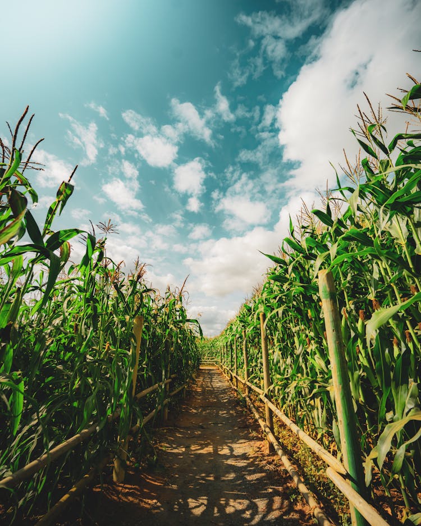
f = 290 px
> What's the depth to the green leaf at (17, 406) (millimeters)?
1531 mm or so.
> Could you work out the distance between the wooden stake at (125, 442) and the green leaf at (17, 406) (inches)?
They're about 56.5 in apart.
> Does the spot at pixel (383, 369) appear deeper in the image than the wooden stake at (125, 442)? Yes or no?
no
